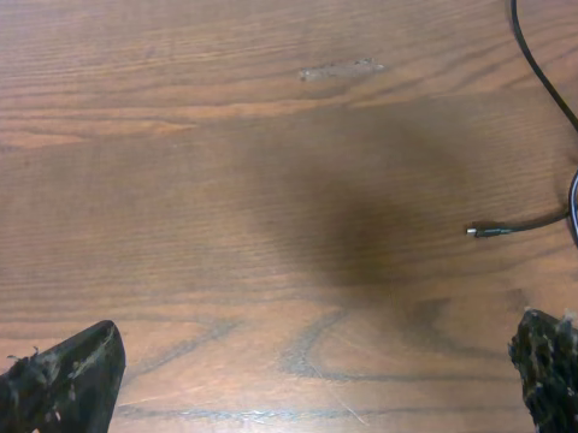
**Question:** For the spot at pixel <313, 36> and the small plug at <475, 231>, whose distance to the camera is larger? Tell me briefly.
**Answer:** The spot at pixel <313, 36> is further.

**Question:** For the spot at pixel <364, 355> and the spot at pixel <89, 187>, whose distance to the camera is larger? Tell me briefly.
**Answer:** The spot at pixel <89, 187> is further.

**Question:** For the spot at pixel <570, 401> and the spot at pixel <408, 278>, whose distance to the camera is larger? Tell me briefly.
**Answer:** The spot at pixel <408, 278> is further.

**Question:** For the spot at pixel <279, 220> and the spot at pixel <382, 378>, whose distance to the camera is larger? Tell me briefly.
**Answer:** The spot at pixel <279, 220> is further.

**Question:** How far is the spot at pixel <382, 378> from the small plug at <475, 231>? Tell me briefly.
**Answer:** It comes to 13.5 centimetres.

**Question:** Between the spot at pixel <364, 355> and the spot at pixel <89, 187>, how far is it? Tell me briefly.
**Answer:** The distance is about 27.4 centimetres.

